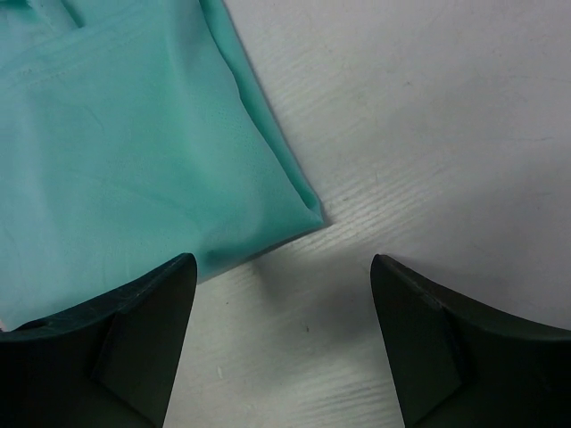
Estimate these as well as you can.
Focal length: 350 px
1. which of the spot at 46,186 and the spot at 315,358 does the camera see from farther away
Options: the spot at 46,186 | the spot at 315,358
the spot at 46,186
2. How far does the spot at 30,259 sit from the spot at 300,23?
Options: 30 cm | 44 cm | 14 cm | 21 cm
21 cm
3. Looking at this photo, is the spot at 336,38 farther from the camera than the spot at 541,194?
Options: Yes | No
Yes
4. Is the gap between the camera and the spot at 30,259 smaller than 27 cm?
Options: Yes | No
Yes
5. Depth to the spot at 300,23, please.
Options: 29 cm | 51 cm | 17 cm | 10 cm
17 cm
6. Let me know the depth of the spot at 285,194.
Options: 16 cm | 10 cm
16 cm
